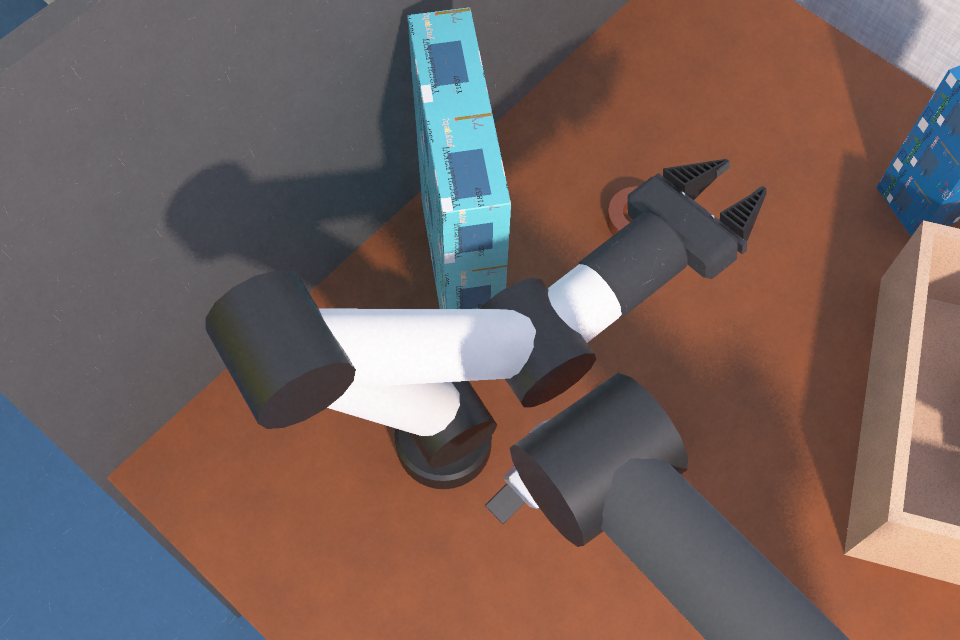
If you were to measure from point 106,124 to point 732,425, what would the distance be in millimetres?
650

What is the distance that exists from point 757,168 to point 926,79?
0.291m

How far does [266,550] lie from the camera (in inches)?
40.65

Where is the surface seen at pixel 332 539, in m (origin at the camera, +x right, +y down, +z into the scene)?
(-0.138, 0.205, 1.037)

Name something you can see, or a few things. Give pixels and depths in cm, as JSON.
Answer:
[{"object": "box", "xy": [458, 160], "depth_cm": 86.0}]

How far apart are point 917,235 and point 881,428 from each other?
0.627ft

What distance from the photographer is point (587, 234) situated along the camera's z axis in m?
1.178

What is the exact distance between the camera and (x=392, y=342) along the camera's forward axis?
75.1cm

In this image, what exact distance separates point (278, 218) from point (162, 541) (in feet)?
1.556

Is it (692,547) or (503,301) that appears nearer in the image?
(692,547)

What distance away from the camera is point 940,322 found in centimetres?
113.3

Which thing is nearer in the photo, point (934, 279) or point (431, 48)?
point (431, 48)

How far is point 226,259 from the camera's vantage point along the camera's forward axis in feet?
3.192

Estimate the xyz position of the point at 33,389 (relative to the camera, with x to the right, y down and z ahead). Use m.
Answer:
(-0.350, 0.055, 0.871)

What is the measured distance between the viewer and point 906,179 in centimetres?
114.7

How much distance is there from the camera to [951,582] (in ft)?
3.355

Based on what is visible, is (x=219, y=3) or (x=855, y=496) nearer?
(x=219, y=3)

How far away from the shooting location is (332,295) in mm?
1145
